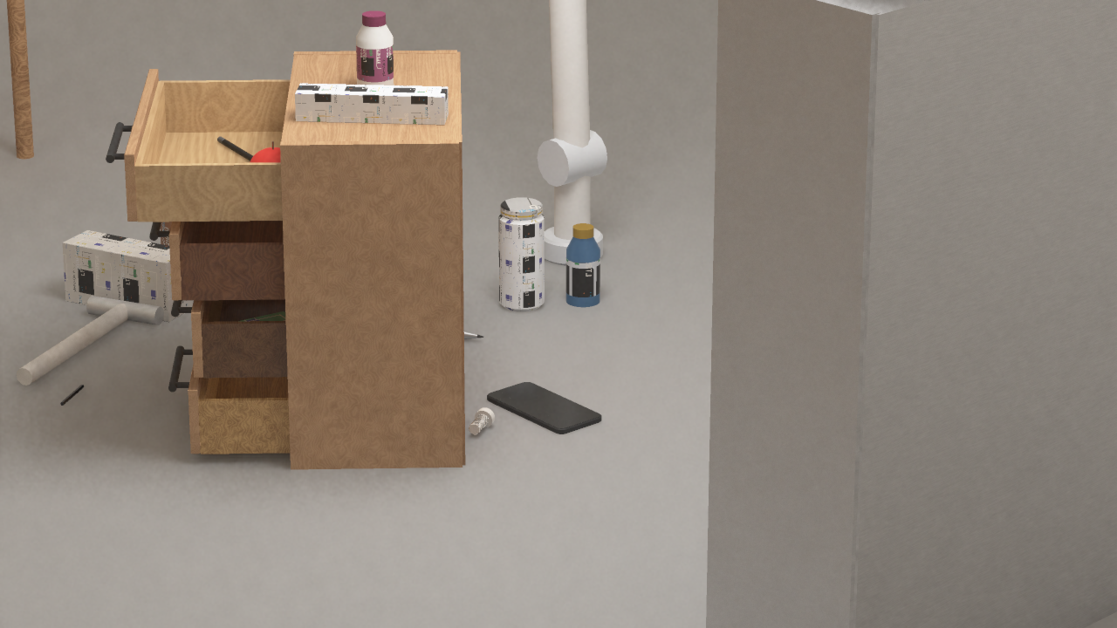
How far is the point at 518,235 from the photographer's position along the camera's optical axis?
4495 mm

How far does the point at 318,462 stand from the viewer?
4027mm

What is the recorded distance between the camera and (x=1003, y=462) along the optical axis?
11.221ft

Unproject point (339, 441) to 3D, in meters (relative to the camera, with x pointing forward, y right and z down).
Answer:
(4.017, -0.275, 0.161)

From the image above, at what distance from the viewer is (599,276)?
4560mm

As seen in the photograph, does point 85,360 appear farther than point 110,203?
No

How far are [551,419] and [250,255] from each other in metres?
0.475

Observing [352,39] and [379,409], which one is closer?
[379,409]

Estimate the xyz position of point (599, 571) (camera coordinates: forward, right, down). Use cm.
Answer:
(375.5, 4.9, 30.3)

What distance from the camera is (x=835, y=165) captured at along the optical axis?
315.8cm

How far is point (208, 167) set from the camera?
3903 mm

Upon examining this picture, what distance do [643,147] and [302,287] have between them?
139.7cm

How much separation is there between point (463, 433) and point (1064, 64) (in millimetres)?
1049

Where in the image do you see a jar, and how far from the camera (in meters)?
(521,255), 4.506 meters

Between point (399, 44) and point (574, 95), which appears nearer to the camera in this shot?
point (574, 95)

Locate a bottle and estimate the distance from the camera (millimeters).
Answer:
[374, 51], 4051 millimeters

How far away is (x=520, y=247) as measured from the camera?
4502 mm

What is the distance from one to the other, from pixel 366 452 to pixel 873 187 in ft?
3.561

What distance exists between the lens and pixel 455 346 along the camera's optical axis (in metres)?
3.976
